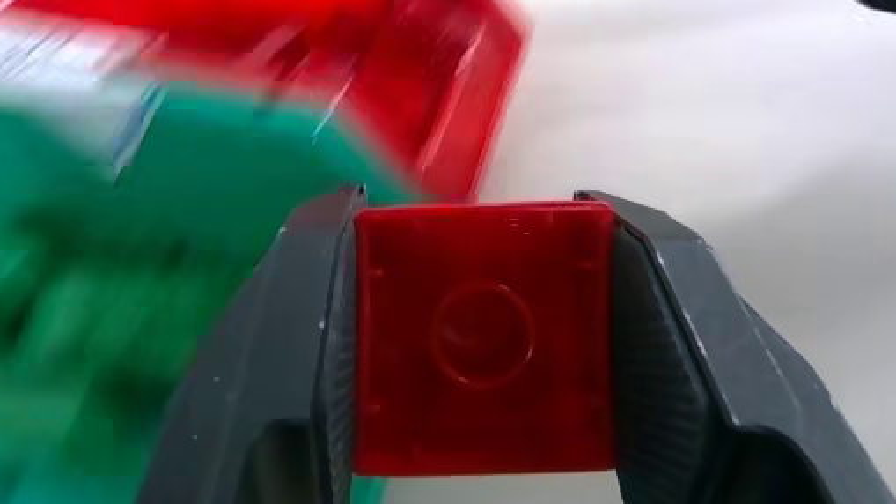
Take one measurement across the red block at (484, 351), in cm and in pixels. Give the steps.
True span ≈ 3.2 cm
Edge pixels: (484, 205), (484, 473)
Span in the image = 473 - 205 = 268 px
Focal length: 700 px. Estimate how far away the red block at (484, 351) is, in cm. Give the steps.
Depth = focal length · true span / span in the image = 700 · 3.2 / 268 = 8.4 cm
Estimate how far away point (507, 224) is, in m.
0.085
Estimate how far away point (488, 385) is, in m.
0.083
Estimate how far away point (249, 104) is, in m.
0.195
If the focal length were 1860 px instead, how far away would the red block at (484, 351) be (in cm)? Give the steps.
Depth = focal length · true span / span in the image = 1860 · 3.2 / 268 = 22.2 cm
